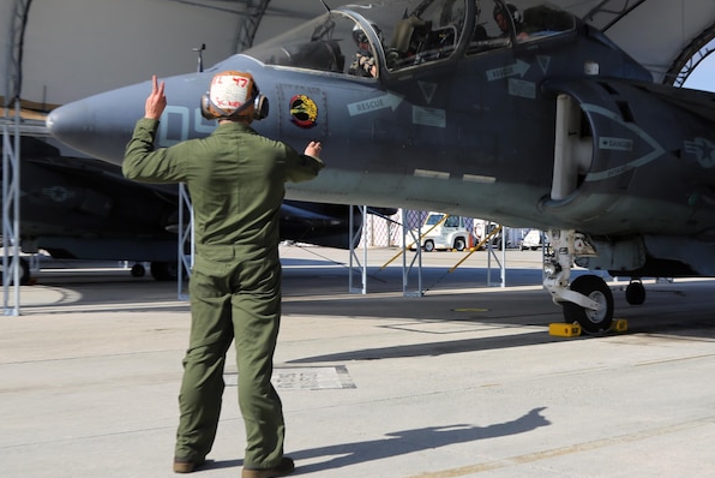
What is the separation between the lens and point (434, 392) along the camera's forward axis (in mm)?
6117

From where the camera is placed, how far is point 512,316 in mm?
11977

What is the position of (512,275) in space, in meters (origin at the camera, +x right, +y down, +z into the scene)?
(4.32, 1.02, 24.73)

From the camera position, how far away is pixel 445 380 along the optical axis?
6.62 m

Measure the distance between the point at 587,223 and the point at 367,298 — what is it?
7.78 m

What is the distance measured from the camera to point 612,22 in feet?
73.1

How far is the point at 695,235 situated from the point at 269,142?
706 centimetres

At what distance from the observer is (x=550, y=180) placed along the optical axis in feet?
28.9

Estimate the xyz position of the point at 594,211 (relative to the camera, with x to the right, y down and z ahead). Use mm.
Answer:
(2329, -264, 8693)

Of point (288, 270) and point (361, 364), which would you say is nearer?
point (361, 364)

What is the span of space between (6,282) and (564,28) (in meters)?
8.14

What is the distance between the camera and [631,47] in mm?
23920

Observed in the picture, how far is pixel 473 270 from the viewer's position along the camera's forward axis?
27.5 m

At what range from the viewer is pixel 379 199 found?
26.3 feet

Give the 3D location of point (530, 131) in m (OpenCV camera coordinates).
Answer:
(1.69, -1.05, 8.62)

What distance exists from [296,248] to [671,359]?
4337 cm

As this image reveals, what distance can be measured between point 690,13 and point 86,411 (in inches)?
852

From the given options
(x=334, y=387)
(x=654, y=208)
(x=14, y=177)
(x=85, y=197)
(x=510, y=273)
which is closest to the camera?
(x=334, y=387)

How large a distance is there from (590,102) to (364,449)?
5082 millimetres

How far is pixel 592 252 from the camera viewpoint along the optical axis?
938 centimetres

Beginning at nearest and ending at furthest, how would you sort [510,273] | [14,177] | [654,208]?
1. [654,208]
2. [14,177]
3. [510,273]

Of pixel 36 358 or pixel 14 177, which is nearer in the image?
pixel 36 358

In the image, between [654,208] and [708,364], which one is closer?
[708,364]
